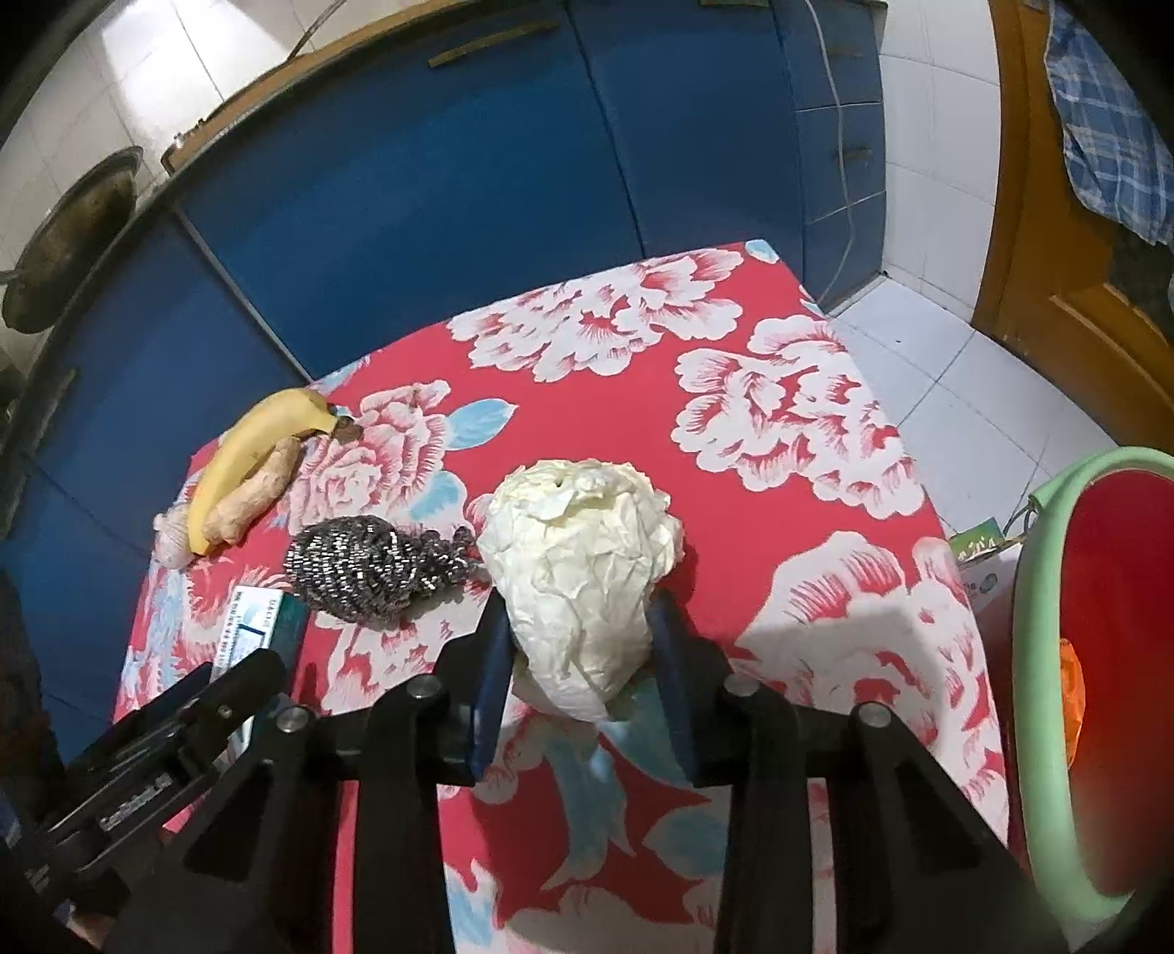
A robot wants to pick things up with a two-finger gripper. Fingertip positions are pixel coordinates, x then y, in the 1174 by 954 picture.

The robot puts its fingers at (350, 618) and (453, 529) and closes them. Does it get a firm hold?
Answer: No

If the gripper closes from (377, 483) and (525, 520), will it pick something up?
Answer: No

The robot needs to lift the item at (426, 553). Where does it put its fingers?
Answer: [[389, 517], [391, 643]]

